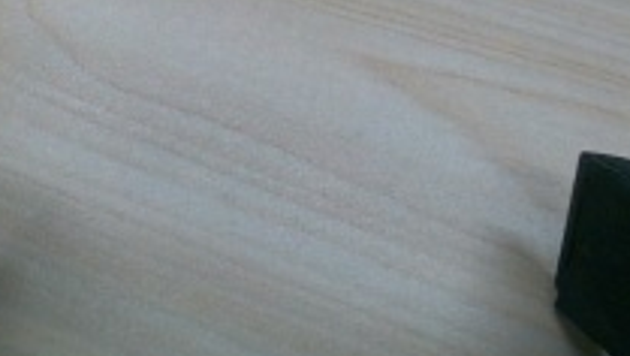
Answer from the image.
estimated depth of point (146, 315) (inches): 3.9
Distance (point (52, 188), point (299, 236)) (inches): 1.6
point (369, 248) camera range (inches): 4.2
point (299, 236) z-depth (inches): 4.2
point (64, 224) distance from lens (inches): 4.0
line length point (64, 224) to point (468, 239) (inches): 2.5
camera depth of point (586, 173) (inches): 3.5
